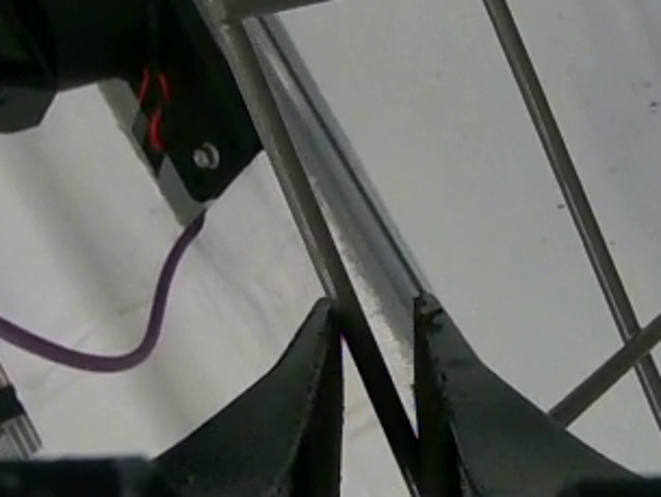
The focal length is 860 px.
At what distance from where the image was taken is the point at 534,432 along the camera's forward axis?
0.286ft

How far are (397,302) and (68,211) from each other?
0.960 ft

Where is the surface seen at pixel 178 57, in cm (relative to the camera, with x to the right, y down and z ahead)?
(-7.1, -9.0, 40.3)

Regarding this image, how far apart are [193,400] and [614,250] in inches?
12.92

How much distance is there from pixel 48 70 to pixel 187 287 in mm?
164

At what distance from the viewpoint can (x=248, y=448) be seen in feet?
0.280

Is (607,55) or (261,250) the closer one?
(607,55)

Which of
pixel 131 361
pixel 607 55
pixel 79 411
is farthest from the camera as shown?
pixel 79 411

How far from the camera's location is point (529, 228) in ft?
1.013

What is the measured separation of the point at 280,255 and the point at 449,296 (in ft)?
0.325

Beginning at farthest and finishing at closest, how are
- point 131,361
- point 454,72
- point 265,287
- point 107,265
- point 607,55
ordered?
1. point 107,265
2. point 265,287
3. point 131,361
4. point 454,72
5. point 607,55

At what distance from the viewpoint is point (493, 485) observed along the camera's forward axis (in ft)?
0.234

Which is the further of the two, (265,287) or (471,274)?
(265,287)

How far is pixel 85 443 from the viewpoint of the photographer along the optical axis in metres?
0.711

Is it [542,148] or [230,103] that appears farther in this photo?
[230,103]

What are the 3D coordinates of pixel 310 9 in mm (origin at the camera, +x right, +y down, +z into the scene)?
(-8, -99, 349)

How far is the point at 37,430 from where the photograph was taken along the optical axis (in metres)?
0.781

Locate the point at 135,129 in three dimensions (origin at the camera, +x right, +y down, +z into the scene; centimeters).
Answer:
(-10.6, -6.6, 47.3)

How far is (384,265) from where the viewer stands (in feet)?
1.214

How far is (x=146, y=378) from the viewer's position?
579 millimetres

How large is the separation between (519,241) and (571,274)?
2.3cm

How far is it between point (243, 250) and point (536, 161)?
18.6cm

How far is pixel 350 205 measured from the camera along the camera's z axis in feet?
1.226
